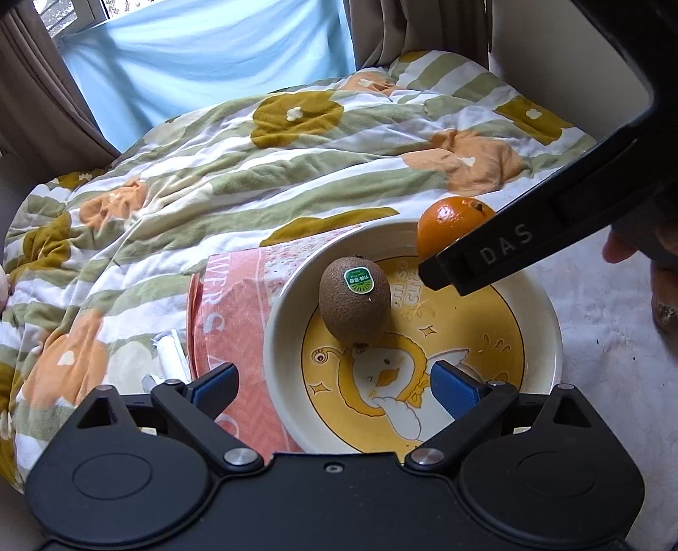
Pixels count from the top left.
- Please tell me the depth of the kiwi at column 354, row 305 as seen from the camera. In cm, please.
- 20.1 cm
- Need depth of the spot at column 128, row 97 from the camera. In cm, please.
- 95.8 cm
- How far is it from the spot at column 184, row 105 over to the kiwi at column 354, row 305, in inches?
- 54.6 in
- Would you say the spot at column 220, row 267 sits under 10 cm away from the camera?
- no
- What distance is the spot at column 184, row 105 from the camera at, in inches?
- 42.8 in
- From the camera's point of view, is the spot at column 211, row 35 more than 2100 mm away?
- no
